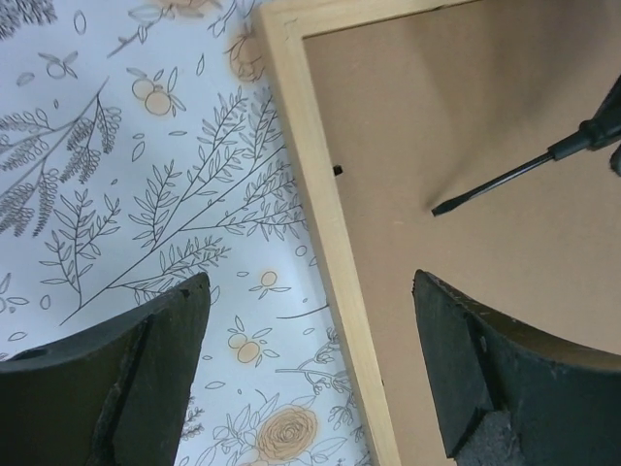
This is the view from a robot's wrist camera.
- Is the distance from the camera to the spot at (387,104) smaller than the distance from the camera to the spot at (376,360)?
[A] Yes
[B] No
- A
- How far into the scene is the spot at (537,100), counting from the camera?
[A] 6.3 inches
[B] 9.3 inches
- B
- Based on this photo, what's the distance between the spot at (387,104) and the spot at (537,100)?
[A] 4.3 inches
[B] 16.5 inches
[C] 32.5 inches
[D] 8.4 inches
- A
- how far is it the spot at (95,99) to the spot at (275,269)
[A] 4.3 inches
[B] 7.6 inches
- A
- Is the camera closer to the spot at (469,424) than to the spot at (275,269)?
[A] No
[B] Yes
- B
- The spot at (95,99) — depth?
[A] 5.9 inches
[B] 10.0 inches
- A
